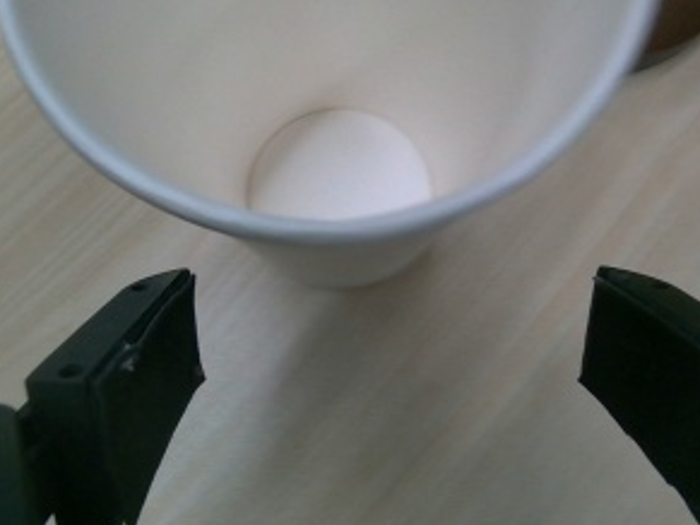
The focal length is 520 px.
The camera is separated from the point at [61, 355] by 0.069 m.
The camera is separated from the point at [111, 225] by 0.170 m.
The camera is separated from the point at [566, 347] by 0.163 m.
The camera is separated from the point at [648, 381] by 0.082 m.
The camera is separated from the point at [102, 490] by 0.066 m.
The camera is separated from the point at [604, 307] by 0.091 m.
